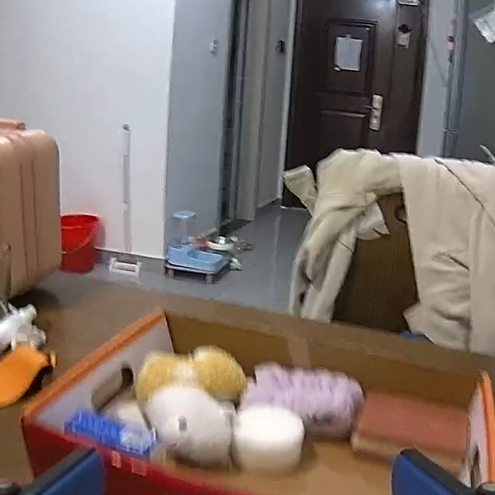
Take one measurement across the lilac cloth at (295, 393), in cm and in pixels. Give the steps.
Real span ≈ 10.2 cm
Edge pixels: (254, 378), (356, 415)
Apparent span = sqrt((356 - 254)^2 + (415 - 378)^2) = 109 px
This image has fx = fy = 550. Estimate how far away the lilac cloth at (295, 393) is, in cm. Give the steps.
Distance = focal length * real span / apparent span = 550 * 10.2 / 109 = 51.5 cm
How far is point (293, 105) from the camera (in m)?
4.675
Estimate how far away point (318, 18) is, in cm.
426.6
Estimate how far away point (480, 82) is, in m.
2.580
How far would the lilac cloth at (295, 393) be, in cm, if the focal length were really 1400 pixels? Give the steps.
Distance = focal length * real span / apparent span = 1400 * 10.2 / 109 = 131.0 cm
